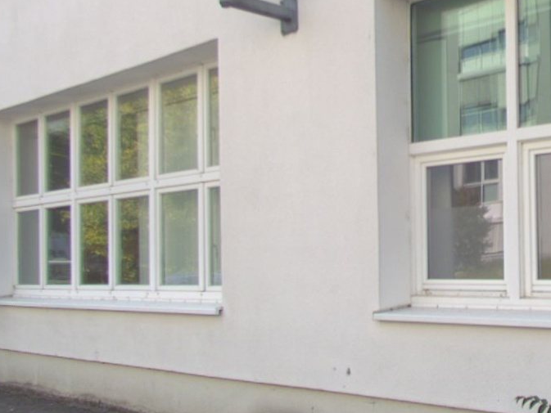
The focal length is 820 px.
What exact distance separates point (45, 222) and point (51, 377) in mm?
1815

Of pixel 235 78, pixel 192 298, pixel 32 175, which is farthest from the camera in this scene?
pixel 32 175

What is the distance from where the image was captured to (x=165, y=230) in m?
8.05

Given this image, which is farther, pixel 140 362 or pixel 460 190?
pixel 140 362

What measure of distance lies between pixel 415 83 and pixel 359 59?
41 centimetres

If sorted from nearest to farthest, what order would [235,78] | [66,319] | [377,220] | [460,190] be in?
[377,220], [460,190], [235,78], [66,319]

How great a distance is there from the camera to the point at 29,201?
10292 millimetres

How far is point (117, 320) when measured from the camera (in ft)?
26.1

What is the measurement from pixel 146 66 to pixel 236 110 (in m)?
1.59

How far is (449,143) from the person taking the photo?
5.28m

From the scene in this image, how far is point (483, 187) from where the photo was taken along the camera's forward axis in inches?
278

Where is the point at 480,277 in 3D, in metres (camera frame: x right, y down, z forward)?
(1.30, 0.44, 5.08)

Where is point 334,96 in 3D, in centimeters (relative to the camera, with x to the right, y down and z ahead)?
(41, -74, 569)

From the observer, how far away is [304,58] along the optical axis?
234 inches

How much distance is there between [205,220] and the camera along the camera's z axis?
24.6 feet

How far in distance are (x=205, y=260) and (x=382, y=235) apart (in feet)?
8.33

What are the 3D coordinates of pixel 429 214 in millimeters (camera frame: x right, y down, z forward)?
(1041, 53, 5478)

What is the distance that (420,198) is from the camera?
217 inches

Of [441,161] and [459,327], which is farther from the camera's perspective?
[441,161]

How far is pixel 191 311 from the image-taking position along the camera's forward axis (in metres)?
6.89

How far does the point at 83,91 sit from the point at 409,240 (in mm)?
4705

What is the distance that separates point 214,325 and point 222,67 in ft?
7.70

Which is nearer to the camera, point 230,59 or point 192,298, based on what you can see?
point 230,59
